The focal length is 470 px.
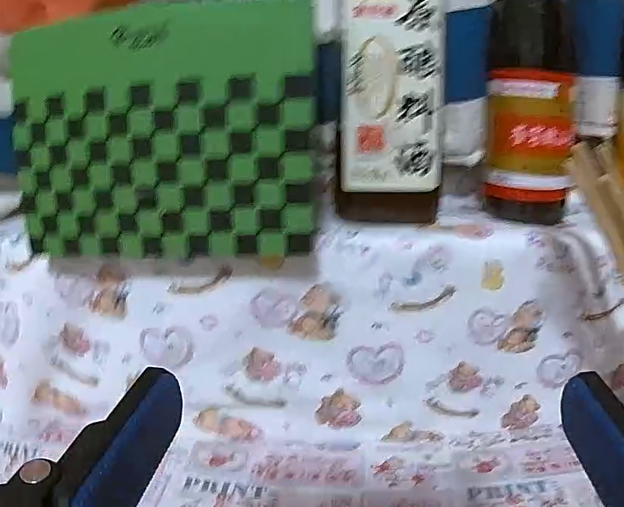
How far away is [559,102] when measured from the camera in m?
0.257

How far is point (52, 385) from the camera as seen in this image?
0.982 ft

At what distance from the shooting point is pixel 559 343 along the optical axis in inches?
11.07

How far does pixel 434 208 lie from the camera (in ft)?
0.946

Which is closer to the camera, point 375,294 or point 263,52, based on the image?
point 263,52

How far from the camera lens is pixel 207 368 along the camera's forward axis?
0.950 feet

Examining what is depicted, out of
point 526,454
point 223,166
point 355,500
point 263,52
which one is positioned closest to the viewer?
point 263,52

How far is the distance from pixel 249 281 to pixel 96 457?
0.195 m

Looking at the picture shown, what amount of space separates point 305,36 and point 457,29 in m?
0.134

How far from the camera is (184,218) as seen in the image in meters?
0.238

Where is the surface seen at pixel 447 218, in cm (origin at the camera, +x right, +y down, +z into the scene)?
(8.9, -2.3, 30.0)

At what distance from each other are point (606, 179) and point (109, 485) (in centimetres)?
22.6

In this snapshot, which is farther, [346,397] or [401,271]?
[346,397]

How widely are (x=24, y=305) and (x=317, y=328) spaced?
0.666 feet

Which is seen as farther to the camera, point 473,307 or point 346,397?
point 346,397

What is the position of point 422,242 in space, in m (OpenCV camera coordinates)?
(0.064, -0.006, 0.264)

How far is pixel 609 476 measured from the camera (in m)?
0.073

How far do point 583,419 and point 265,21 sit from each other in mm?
205

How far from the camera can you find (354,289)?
0.893ft

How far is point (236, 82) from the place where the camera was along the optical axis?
213 millimetres

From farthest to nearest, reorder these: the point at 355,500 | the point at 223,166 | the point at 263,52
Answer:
the point at 355,500 → the point at 223,166 → the point at 263,52

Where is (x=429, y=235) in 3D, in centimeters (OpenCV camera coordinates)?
(6.9, -1.1, 26.8)

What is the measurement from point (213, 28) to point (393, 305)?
18.4 cm
